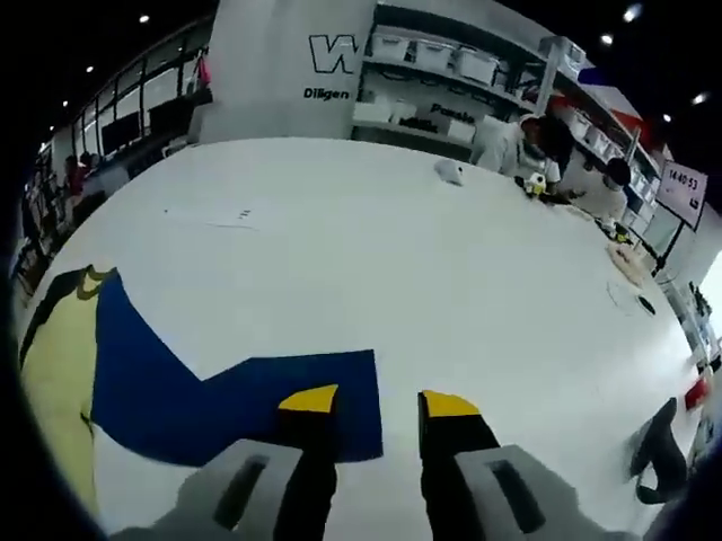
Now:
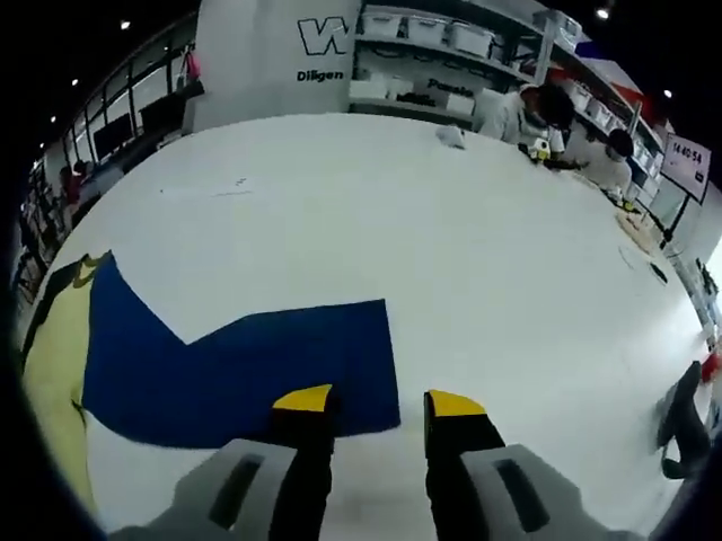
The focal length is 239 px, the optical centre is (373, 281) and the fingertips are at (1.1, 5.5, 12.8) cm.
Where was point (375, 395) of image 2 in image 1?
[363, 430]
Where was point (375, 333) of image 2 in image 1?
[364, 377]
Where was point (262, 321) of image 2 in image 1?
[265, 365]
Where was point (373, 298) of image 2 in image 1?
[364, 347]
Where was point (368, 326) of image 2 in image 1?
[359, 371]
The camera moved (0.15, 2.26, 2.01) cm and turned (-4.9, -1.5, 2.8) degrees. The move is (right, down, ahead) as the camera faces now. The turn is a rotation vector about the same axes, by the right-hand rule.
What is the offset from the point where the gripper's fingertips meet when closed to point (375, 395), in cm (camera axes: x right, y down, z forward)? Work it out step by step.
Same point in image 1: (363, 430)
Lens distortion: too large to triangulate
Estimated depth ~ 12.8 cm
Right of the camera ~ 0.1 cm
Down from the camera ~ 6.6 cm
From the fingertips = (right, down, depth) - fingertips = (0.1, 6.6, 12.8) - (1.1, 5.5, 12.8) = (-1.0, 1.1, 0.0) cm
Between the fingers? maybe
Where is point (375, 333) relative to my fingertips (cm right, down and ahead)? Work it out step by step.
Same point in image 1: (364, 377)
Lens distortion: too large to triangulate
Estimated depth ~ 15.3 cm
Right of the camera = (x - centre x) * depth / focal length = (375 - 373) * 15.3 / 239 = 0.1 cm
Down from the camera = (y - centre y) * depth / focal length = (333 - 281) * 15.3 / 239 = 3.3 cm
From the fingertips = (right, down, depth) - fingertips = (0.1, 3.3, 15.3) - (1.1, 5.5, 12.8) = (-1.0, -2.2, 2.5) cm
Between the fingers? no
